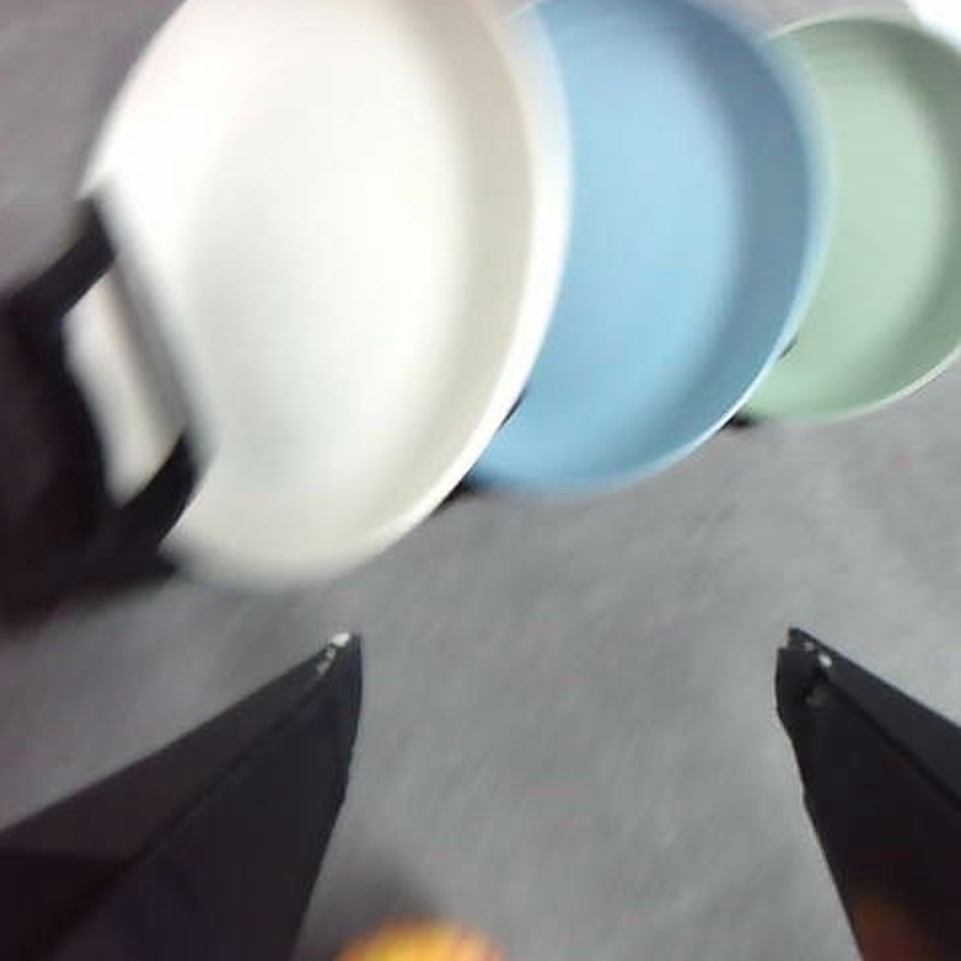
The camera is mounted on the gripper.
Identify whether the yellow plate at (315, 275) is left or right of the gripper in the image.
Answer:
left
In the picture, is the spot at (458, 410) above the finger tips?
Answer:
yes
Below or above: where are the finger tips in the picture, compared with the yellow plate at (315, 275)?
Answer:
below
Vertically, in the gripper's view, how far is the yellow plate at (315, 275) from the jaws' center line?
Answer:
up 2.7 centimeters
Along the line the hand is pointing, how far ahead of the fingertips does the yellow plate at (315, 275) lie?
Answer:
20.5 centimeters
